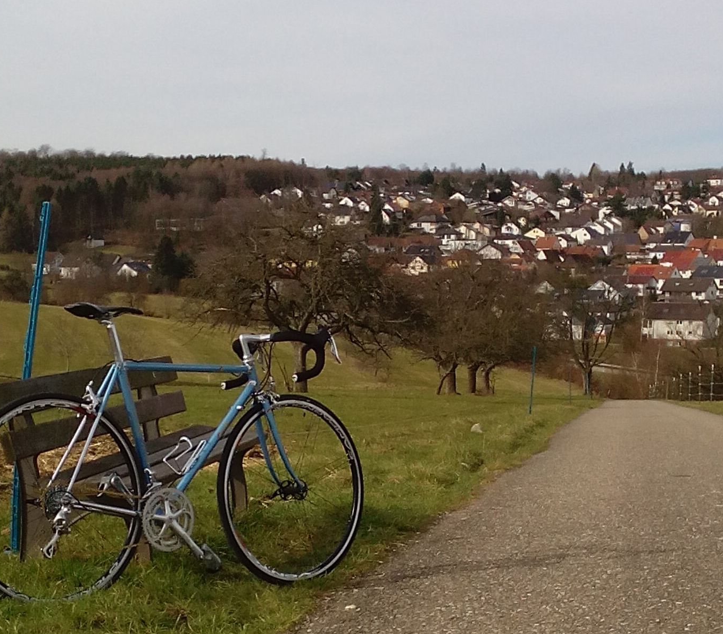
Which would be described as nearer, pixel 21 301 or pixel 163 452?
pixel 163 452

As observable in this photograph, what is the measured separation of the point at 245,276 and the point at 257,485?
112 ft

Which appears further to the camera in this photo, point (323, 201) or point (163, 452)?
point (323, 201)

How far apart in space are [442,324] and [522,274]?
1937cm

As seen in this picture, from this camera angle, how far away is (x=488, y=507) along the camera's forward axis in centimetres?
750

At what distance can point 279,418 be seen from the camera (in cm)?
527

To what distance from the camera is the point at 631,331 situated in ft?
260

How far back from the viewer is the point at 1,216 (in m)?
67.6

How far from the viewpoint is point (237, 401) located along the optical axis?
5.02 meters

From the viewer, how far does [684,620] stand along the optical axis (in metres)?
4.23

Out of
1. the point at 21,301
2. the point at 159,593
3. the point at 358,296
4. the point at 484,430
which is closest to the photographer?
the point at 159,593

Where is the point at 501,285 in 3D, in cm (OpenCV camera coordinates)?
(846, -190, 5761)

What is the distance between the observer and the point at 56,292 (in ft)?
202

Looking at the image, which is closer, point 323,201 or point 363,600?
point 363,600

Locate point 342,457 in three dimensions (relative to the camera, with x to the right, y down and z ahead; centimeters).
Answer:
(-11, 83, 567)

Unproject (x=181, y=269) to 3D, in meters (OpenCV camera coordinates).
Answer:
(-14.26, -3.75, 74.99)

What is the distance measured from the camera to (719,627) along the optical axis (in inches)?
163

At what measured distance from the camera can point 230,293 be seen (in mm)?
40034

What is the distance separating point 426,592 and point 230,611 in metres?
0.99

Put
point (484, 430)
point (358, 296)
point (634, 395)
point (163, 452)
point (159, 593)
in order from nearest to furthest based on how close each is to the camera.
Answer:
point (159, 593), point (163, 452), point (484, 430), point (358, 296), point (634, 395)

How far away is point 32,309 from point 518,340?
50167 mm

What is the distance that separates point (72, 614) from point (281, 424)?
1.59 m

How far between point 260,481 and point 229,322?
3560cm
